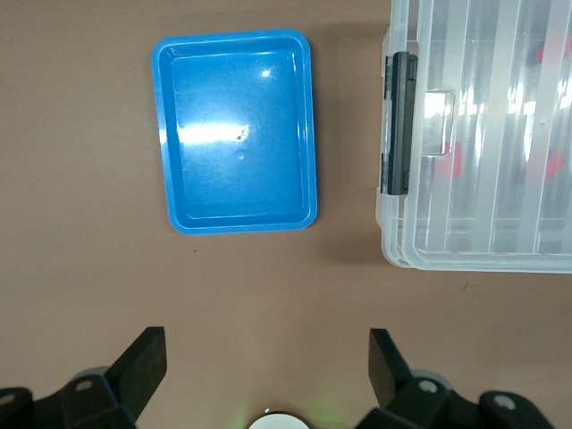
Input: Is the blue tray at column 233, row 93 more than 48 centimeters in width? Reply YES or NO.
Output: NO
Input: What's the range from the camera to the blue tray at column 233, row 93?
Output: ~60.4 centimeters
